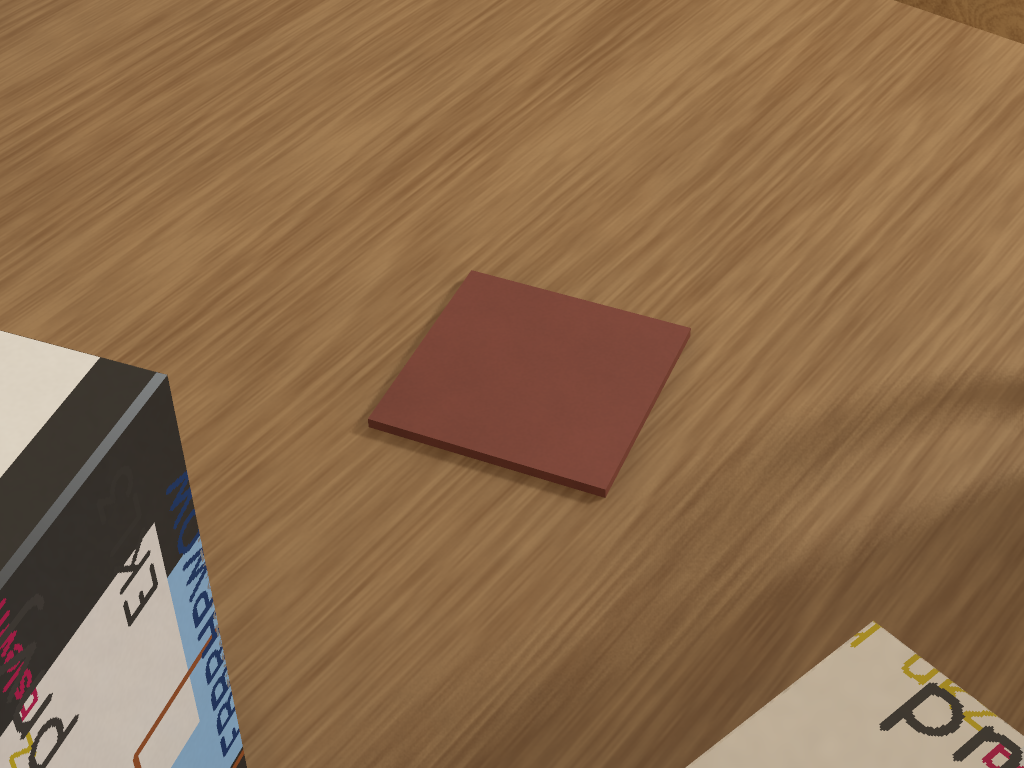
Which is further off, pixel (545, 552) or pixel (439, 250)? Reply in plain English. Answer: Ranking pixel (545, 552) and pixel (439, 250) by depth, the farther comes out as pixel (439, 250).
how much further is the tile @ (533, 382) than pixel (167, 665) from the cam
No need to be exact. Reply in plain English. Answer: The tile @ (533, 382) is more remote from the camera than pixel (167, 665) by 7 in.
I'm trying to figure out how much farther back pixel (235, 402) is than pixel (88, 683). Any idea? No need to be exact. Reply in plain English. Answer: The depth of pixel (235, 402) exceeds that of pixel (88, 683) by 8 in.
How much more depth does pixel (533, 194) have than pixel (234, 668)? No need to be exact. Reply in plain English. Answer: The depth offset of pixel (533, 194) relative to pixel (234, 668) is 4 in.
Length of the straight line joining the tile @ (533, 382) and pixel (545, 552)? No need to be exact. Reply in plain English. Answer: A string stretched from the tile @ (533, 382) to pixel (545, 552) would measure 2 in.
